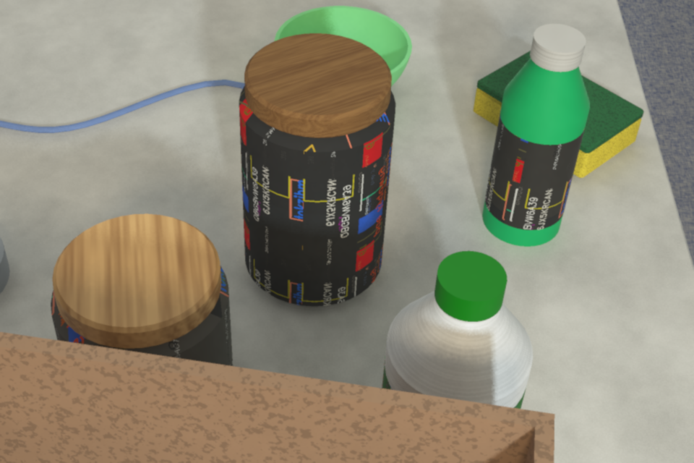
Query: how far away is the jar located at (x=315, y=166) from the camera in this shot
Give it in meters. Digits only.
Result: 0.551
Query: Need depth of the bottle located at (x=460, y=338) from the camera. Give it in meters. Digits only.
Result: 0.449
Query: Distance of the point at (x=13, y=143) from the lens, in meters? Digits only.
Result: 0.735
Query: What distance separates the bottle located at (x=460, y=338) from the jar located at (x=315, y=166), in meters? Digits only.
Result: 0.145
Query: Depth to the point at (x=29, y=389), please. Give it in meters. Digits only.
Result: 0.402
